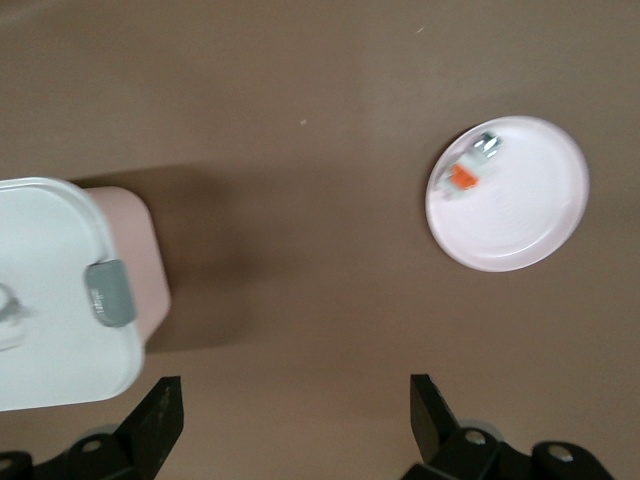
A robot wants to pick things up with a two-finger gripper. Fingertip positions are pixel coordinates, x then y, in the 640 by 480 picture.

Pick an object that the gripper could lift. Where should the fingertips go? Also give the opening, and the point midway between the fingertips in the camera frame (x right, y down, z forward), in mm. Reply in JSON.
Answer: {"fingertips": [[466, 272], [478, 246]], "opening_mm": 36, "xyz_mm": [192, 23, 495]}

